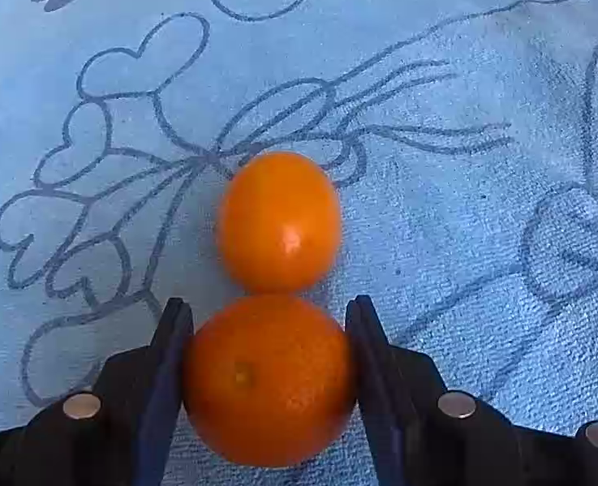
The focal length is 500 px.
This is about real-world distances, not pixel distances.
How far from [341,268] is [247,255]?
32 millimetres

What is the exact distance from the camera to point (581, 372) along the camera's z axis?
123 millimetres

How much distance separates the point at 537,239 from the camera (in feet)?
0.48

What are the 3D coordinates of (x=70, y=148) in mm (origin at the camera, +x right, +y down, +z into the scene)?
(-107, -43, 213)

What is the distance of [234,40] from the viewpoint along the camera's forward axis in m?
0.23

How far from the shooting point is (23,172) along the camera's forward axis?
211mm

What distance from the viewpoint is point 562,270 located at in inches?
5.48

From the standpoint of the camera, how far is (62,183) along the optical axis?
0.20 m

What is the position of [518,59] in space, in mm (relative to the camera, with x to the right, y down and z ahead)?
(96, -76, 189)

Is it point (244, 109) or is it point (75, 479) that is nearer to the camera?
point (75, 479)

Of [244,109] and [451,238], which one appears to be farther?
[244,109]

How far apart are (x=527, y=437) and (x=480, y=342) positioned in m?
0.06

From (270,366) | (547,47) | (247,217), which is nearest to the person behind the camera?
(270,366)

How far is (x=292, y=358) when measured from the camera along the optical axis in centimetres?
9.9

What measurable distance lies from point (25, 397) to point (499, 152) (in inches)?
7.42

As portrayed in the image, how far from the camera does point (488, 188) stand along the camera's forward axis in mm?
163

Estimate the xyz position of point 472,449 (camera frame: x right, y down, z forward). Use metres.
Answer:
(0.028, 0.034, 0.072)

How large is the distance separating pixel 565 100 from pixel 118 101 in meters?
0.20

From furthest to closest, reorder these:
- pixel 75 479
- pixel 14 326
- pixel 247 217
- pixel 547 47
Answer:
pixel 547 47, pixel 14 326, pixel 247 217, pixel 75 479

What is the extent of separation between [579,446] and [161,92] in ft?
0.71

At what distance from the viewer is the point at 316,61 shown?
0.704 feet

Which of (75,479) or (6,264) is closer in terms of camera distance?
(75,479)

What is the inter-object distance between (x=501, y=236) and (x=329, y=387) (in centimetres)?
8.4
